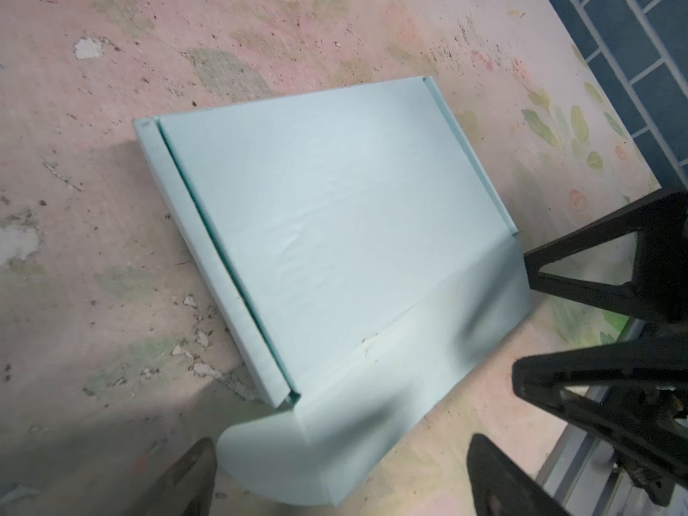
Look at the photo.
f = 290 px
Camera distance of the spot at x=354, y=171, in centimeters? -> 13.5 cm
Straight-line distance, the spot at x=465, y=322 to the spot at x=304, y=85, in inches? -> 6.5 in
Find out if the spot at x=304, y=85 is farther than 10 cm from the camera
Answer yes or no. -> yes
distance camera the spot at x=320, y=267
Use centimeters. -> 10.9 cm
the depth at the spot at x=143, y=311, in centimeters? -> 11.7 cm
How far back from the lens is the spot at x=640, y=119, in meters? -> 0.441 m
